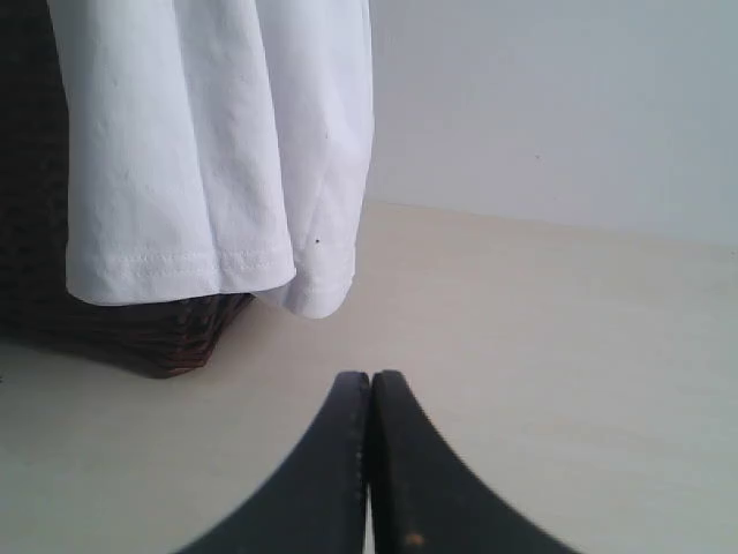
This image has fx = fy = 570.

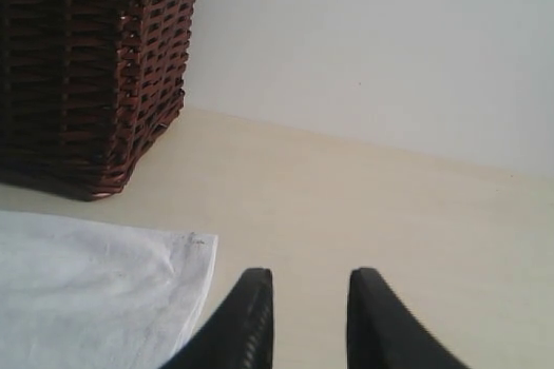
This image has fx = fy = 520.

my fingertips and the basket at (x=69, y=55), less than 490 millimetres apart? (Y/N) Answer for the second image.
Y
